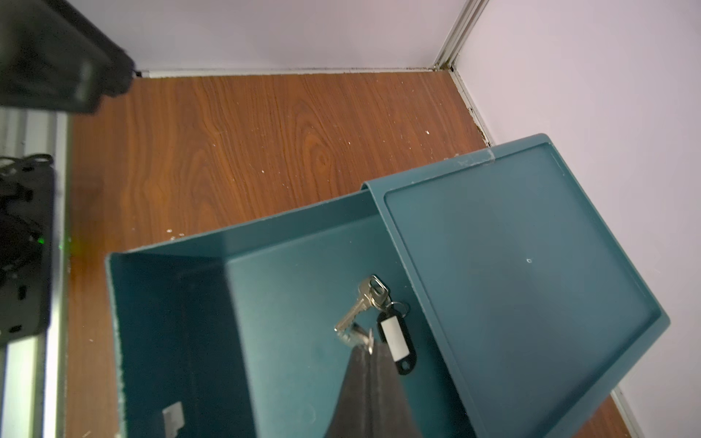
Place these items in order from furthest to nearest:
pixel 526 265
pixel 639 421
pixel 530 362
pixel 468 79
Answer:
pixel 468 79
pixel 639 421
pixel 526 265
pixel 530 362

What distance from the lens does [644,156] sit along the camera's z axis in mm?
339

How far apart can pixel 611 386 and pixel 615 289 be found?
0.083 meters

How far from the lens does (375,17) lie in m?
0.489

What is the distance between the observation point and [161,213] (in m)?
0.350

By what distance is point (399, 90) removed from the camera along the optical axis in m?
0.612

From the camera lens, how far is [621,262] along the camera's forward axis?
231mm

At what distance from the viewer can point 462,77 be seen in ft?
1.972

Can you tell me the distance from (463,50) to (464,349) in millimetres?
649

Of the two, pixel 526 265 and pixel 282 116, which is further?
pixel 282 116

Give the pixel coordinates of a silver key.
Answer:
(363,302)

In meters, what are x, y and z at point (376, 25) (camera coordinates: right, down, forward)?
(0.044, -0.371, 0.503)

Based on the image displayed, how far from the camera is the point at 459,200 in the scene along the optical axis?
20.8cm

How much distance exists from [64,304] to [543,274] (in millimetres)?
501

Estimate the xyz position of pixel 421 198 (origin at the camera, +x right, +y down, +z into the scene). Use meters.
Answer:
(0.053, -0.016, 0.198)

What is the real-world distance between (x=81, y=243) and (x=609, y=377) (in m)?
0.552

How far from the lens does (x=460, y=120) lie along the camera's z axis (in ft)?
2.073

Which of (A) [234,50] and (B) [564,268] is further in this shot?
(A) [234,50]
